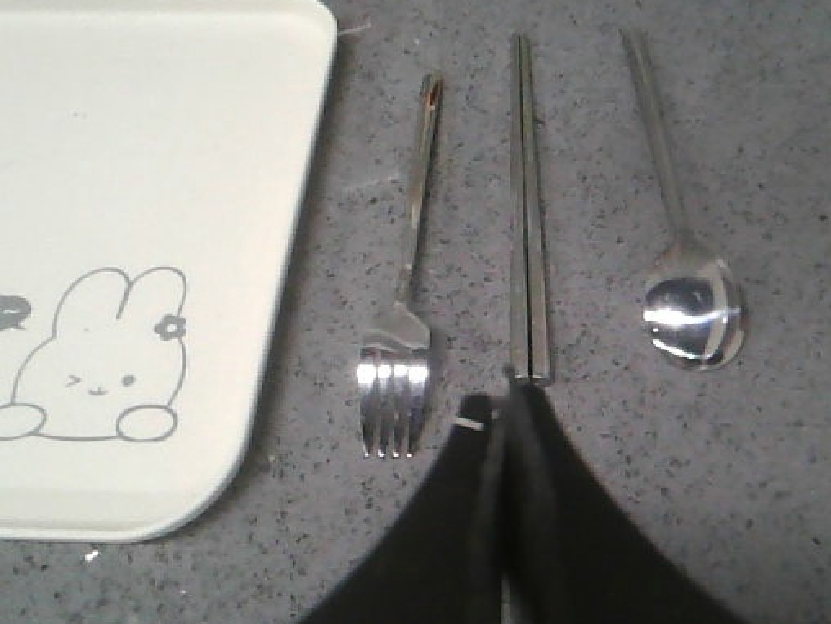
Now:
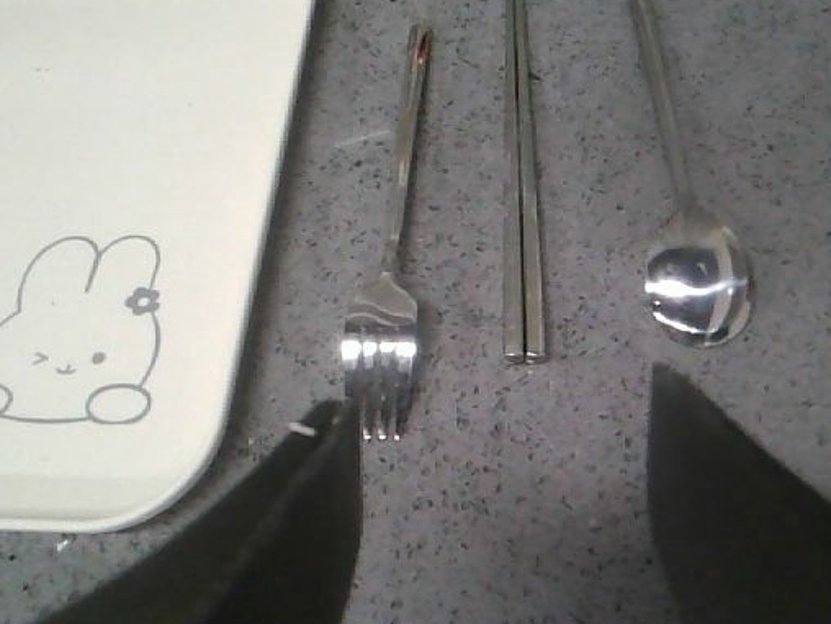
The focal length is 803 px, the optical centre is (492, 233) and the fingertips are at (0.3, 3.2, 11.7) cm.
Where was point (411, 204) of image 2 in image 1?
[423, 238]
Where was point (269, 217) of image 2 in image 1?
[290, 248]
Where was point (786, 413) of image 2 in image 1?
[778, 433]
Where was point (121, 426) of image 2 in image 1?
[150, 443]
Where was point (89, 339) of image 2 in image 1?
[119, 363]
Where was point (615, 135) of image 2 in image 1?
[615, 174]
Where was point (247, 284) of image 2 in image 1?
[270, 310]
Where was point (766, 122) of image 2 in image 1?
[756, 162]
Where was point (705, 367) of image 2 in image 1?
[702, 390]
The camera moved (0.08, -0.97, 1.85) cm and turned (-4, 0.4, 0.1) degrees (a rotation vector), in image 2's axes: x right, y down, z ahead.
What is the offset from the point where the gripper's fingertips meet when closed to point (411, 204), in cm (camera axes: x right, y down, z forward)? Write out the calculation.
In image 1: (423, 238)
Lens distortion: small
Without the rotation = (423, 238) rotated by (4, -0.4, -0.1) degrees = (417, 182)
Disparity in y = 182 − 204 = -22 px
Pixels from centre = 182 − 233 = -51 px
Depth = (focal length × move down − pixels from centre × move ahead) / disparity = (803 × (-0.97) − (-51) × 1.85) / (-22) = (-778.91 − (-94.35)) / (-22) = -684.56 / (-22) = 31.1 cm
Right of the camera = (x − centre x) × depth / focal length = (411 − 492) × 31.1 / 803 = -3.1 cm
Down from the camera = (y − centre y) × depth / focal length = (204 − 233) × 31.1 / 803 = -1.1 cm
Offset = (right, down, depth) − fingertips = (-3.1, -1.1, 31.1) − (0.3, 3.2, 11.7) = (-3.4, -4.3, 19.4) cm
Is that point where the fingertips would close? no
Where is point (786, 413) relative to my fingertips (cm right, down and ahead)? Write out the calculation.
In image 1: (778, 433)
Lens distortion: small
Without the rotation = (778, 433) rotated by (4, -0.4, -0.1) degrees = (768, 373)
Disparity in y = 373 − 413 = -40 px
Pixels from centre = 373 − 233 = 140 px
Depth = (focal length × move down − pixels from centre × move ahead) / disparity = (803 × (-0.97) − 140 × 1.85) / (-40) = (-778.91 − 259) / (-40) = -1037.91 / (-40) = 25.9 cm
Right of the camera = (x − centre x) × depth / focal length = (786 − 492) × 25.9 / 803 = 9.5 cm
Down from the camera = (y − centre y) × depth / focal length = (413 − 233) × 25.9 / 803 = 5.8 cm
Offset = (right, down, depth) − fingertips = (9.5, 5.8, 25.9) − (0.3, 3.2, 11.7) = (9.2, 2.6, 14.2) cm
Is that point where the fingertips would close? no
